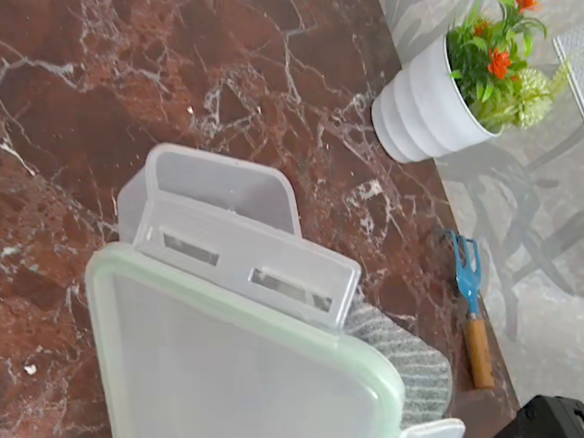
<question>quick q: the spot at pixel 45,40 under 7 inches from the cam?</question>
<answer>No</answer>
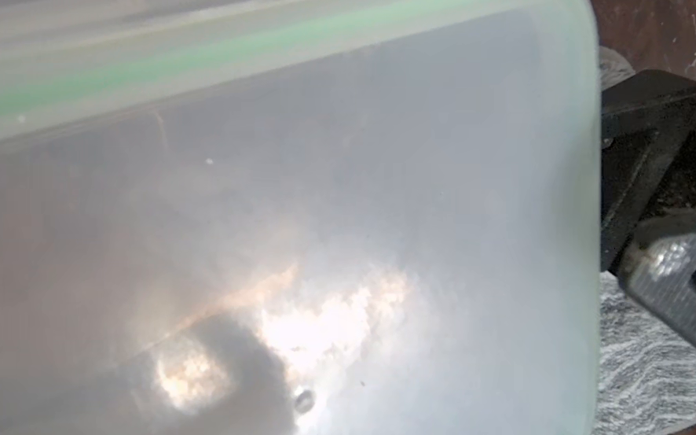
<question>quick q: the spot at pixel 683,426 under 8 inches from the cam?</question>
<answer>No</answer>
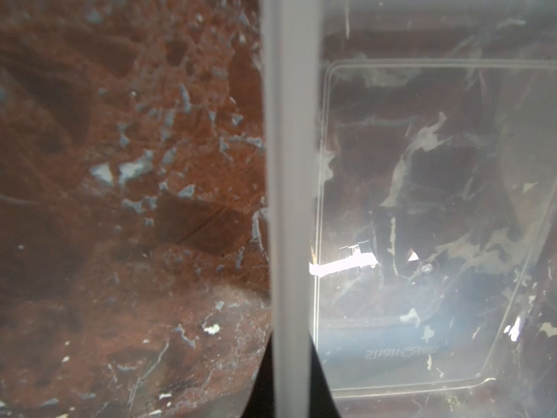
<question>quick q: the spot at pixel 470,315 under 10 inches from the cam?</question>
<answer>Yes</answer>
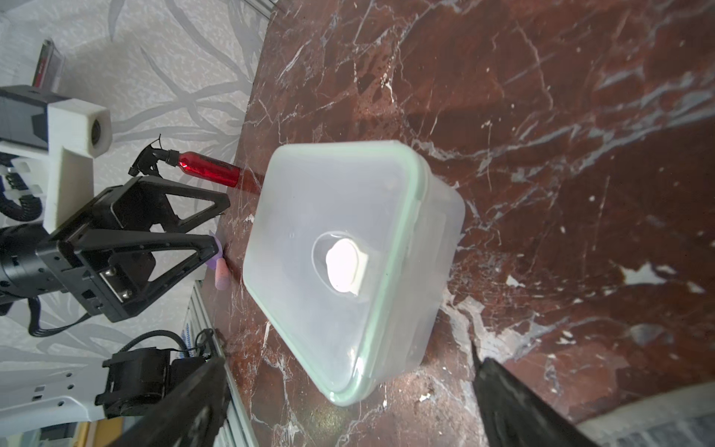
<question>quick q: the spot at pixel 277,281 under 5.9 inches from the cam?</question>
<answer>No</answer>
